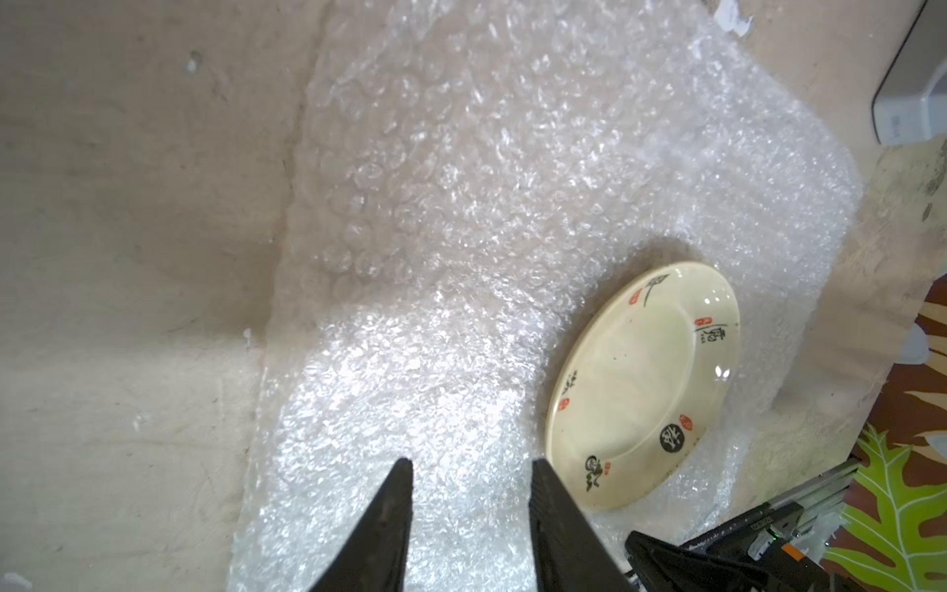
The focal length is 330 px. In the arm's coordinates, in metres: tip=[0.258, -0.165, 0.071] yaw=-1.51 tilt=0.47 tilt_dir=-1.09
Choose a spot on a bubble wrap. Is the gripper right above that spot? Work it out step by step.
Bubble wrap: pixel (534, 149)
Where the gripper would land: (414, 375)
Gap right in the picture ≈ 0.056 m
Gap up in the picture ≈ 0.090 m
Picture right, in the arm's axes = (cos(yaw), sin(yaw)) = (cos(-1.51), sin(-1.51)) = (0.061, -0.998)
Picture up, in the arm's axes = (-sin(yaw), cos(yaw)) = (0.998, 0.061)
Move = gap right × picture right + gap up × picture up = 0.056 × (0.061, -0.998) + 0.090 × (0.998, 0.061) = (0.093, -0.050) m
Target = tip + move = (0.258, -0.165) + (0.093, -0.050) = (0.351, -0.215) m
Distance to move = √(0.093² + (-0.050)²) = 0.106 m
Lined up (within 0.02 m)? 0.106 ≥ 0.02, so no
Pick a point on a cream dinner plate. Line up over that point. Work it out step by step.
Cream dinner plate: pixel (649, 368)
Where the gripper would land: (414, 375)
Gap right in the picture ≈ 0.155 m
Gap up in the picture ≈ -0.031 m, ignoring height (the point only appears above the landing spot because of the viewpoint)
Picture right, in the arm's axes = (cos(yaw), sin(yaw)) = (cos(-1.51), sin(-1.51)) = (0.061, -0.998)
Picture up, in the arm's axes = (-sin(yaw), cos(yaw)) = (0.998, 0.061)
Move = gap right × picture right + gap up × picture up = 0.155 × (0.061, -0.998) + (-0.031) × (0.998, 0.061) = (-0.021, -0.157) m
Target = tip + move = (0.258, -0.165) + (-0.021, -0.157) = (0.237, -0.322) m
Distance to move = √((-0.021)² + (-0.157)²) = 0.158 m
Lined up to begin with (within 0.02 m)? 0.158 ≥ 0.02, so no
